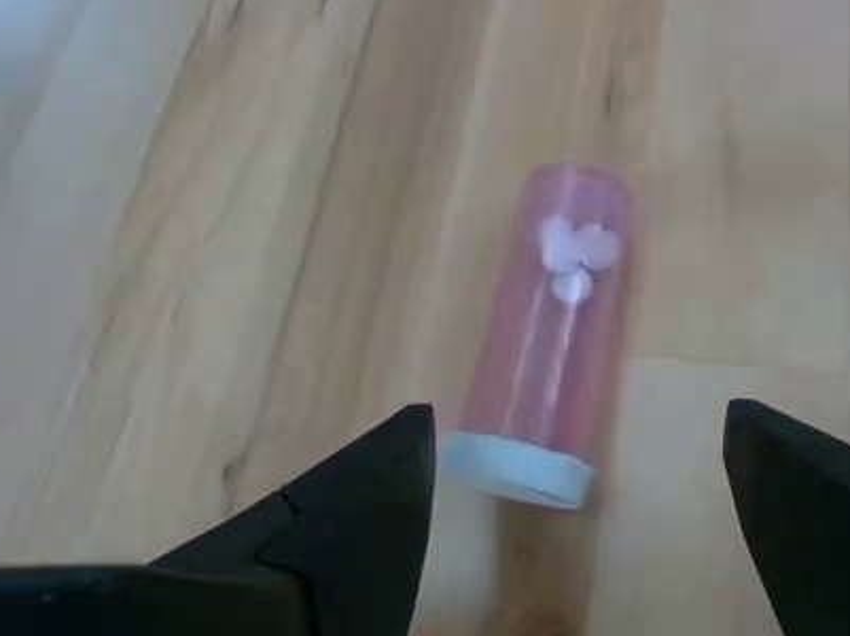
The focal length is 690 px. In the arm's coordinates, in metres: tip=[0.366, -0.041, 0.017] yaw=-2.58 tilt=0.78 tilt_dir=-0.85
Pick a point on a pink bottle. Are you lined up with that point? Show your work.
Pink bottle: pixel (535, 414)
Where the gripper would land if it went straight down: (589, 464)
Error right in the picture ≈ -0.010 m
Error up in the picture ≈ 0.010 m
Picture right, in the arm's axes = (cos(yaw), sin(yaw)) = (cos(-2.58), sin(-2.58)) = (-0.846, -0.533)
Picture up, in the arm's axes = (-sin(yaw), cos(yaw)) = (0.533, -0.846)
Move = error right · picture right + error up · picture up = -0.010 · (-0.846, -0.533) + 0.010 · (0.533, -0.846) = (0.014, -0.003) m
Target = tip + move = (0.366, -0.041) + (0.014, -0.003) = (0.380, -0.044) m
Length of the move = √(0.014² + (-0.003)²) = 0.014 m
Lined up (within 0.02 m)? 0.014 < 0.02, so yes
